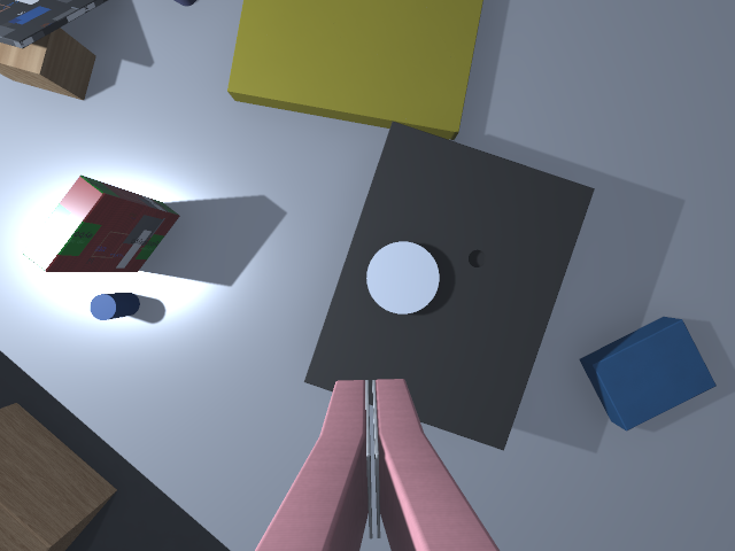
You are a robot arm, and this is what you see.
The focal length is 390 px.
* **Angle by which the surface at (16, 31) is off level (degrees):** 37
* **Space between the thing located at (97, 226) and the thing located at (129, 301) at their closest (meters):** 0.018
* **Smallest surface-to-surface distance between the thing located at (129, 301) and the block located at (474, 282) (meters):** 0.158
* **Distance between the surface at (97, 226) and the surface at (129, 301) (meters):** 0.088
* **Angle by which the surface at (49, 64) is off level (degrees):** 90
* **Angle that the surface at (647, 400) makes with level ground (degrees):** 0
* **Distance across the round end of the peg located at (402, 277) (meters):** 0.049
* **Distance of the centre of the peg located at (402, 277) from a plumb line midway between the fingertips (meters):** 0.040
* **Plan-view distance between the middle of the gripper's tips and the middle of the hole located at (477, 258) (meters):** 0.087
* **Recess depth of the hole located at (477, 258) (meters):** 0.005
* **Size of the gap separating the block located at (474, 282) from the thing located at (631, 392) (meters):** 0.062
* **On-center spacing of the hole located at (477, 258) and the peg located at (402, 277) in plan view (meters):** 0.053
